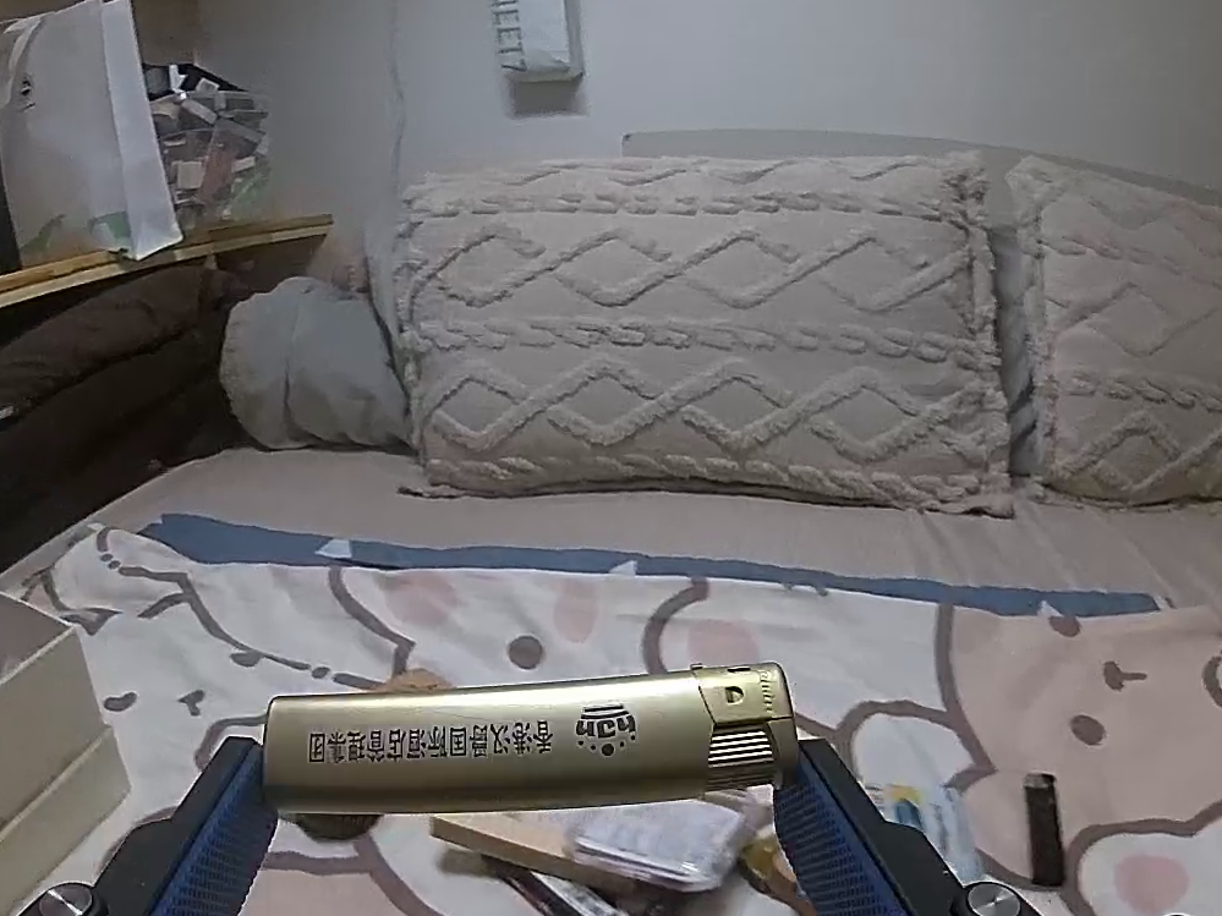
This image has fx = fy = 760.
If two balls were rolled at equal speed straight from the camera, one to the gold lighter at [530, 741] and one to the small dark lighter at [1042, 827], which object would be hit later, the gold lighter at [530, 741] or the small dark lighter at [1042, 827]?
The small dark lighter
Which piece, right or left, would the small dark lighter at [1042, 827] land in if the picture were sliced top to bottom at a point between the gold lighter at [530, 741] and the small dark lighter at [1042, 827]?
Right
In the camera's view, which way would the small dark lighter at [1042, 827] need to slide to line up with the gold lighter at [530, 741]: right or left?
Left
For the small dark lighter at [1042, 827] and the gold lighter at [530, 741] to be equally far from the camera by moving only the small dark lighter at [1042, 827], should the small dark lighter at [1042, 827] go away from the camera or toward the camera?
Toward the camera
